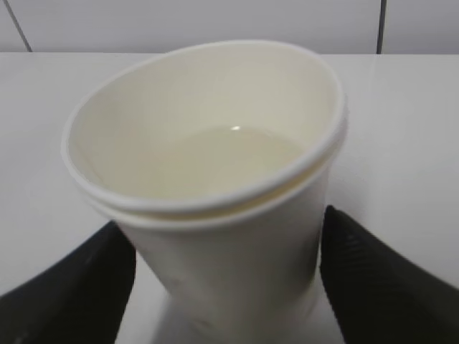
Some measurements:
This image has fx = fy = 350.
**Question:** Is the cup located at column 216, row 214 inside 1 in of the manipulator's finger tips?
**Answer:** no

